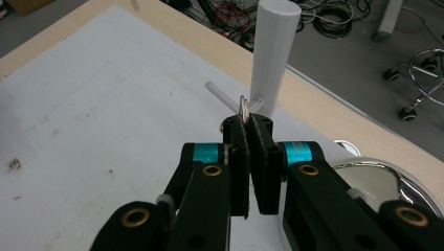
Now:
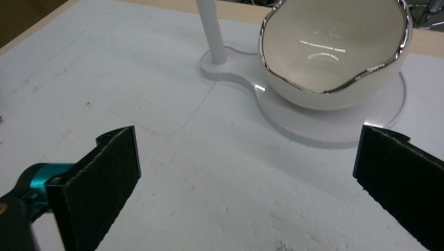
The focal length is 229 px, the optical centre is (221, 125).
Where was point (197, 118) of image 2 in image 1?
hidden
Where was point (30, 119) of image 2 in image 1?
[50, 174]
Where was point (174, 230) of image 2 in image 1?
out of view
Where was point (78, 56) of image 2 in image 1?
[101, 99]
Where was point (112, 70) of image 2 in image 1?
[137, 132]
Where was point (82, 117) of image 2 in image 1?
[103, 188]
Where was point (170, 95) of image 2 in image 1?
hidden
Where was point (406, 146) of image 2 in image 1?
on the gripper
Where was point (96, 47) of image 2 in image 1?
[122, 91]
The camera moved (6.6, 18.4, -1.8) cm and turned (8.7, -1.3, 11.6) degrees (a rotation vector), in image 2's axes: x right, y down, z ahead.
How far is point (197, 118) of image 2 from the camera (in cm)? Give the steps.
Match in image 1: hidden, so can't triangulate
Depth by eye ≈ 29.3 cm
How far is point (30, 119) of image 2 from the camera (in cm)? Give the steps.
Match in image 1: (50, 174)
Lens distortion: small
Corrected for the turn = (50, 174) rotated by (-8.7, 1.3, -11.6) degrees = (66, 246)
Parallax in y = 246 − 119 = 127 px
Pixels from centre = 246 − 125 = 121 px
Depth = (focal length × move down − pixels from centre × move ahead) ÷ parallax = (229 × 18.4 − 121 × (-1.8)) ÷ 127 = (4213.6 − (-217.8)) ÷ 127 = 4431.4 ÷ 127 = 34.9 cm
